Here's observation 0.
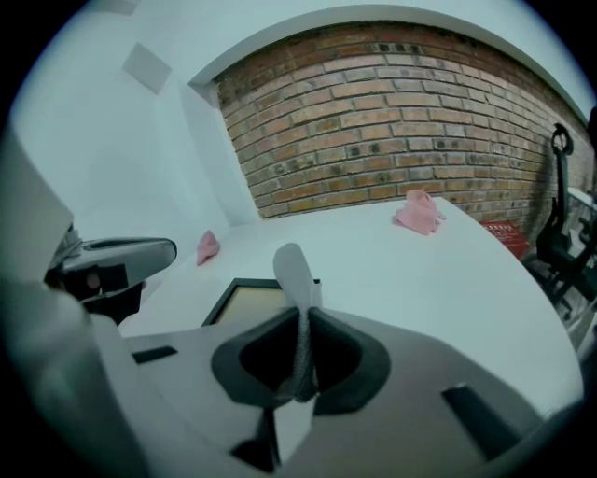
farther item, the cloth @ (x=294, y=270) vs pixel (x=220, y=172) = Pixel (x=220, y=172)
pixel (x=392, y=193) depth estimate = 53 centimetres
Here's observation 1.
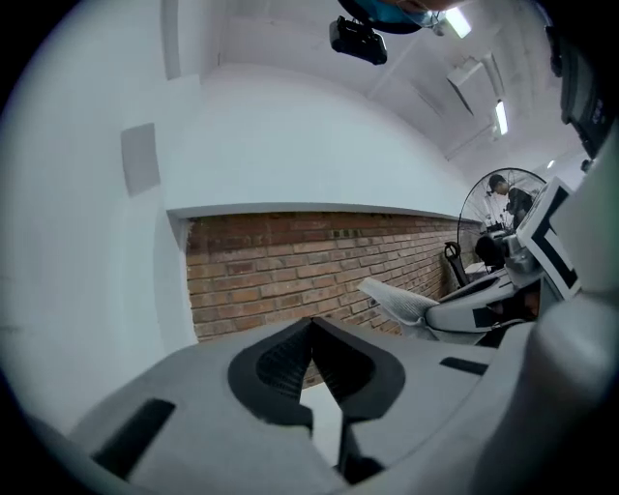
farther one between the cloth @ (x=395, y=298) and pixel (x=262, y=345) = The cloth @ (x=395, y=298)
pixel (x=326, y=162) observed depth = 68 centimetres
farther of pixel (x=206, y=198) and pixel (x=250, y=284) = Pixel (x=250, y=284)
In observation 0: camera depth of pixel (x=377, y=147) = 45 centimetres
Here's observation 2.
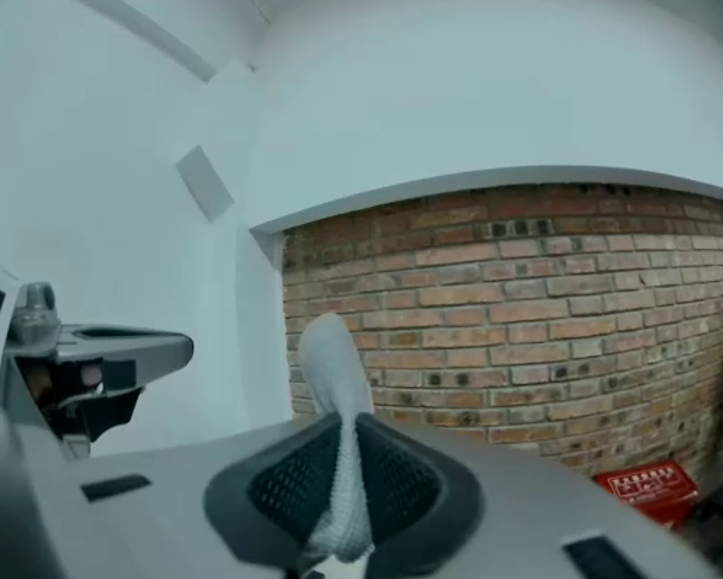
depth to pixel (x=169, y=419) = 43 centimetres
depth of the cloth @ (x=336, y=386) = 11 centimetres
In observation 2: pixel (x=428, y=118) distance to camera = 51 centimetres
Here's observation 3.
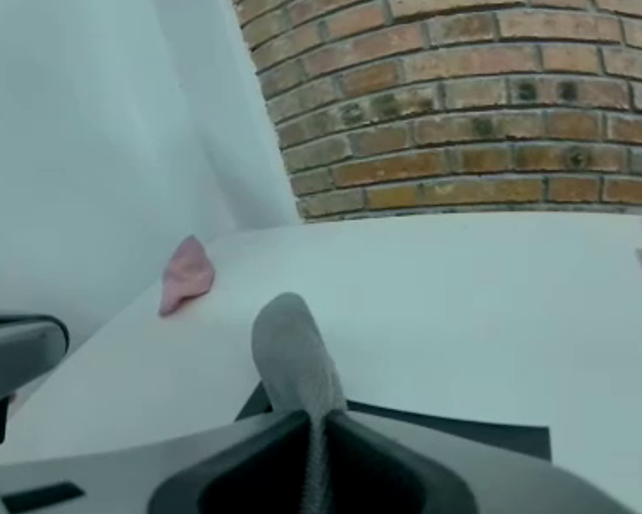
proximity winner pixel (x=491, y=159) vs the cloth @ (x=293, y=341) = The cloth @ (x=293, y=341)
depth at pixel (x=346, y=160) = 54 centimetres
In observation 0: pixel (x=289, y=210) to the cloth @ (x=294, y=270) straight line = 56 centimetres
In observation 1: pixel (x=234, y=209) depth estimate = 53 centimetres
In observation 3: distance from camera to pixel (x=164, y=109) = 41 centimetres
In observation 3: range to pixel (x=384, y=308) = 19 centimetres
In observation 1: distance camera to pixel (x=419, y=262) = 102 centimetres
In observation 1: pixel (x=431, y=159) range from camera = 147 centimetres
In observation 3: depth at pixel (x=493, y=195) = 46 centimetres
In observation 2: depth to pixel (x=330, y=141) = 59 centimetres
